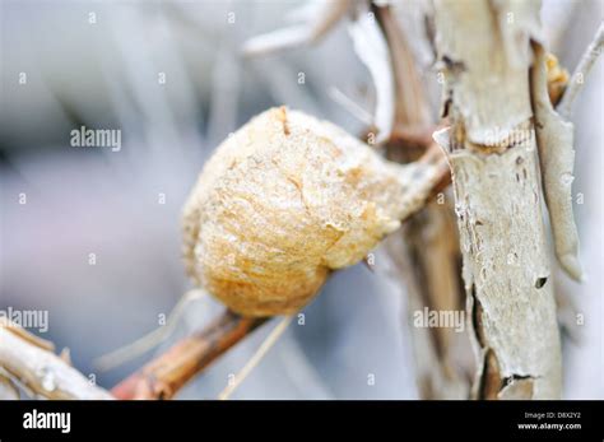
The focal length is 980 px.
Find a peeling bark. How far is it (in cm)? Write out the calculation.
Position in the image: (554, 168)
Opposite edges: (537, 43), (575, 278)
Apparent span = √((575 - 537)² + (278 - 43)²) = 238 px
Physical span ≈ 3.1 cm
Distance from the camera = focal length × physical span / apparent span = 980 × 3.1 / 238 = 12.8 cm
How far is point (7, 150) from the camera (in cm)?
18.4
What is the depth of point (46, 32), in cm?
18.9
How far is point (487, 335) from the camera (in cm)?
13.3
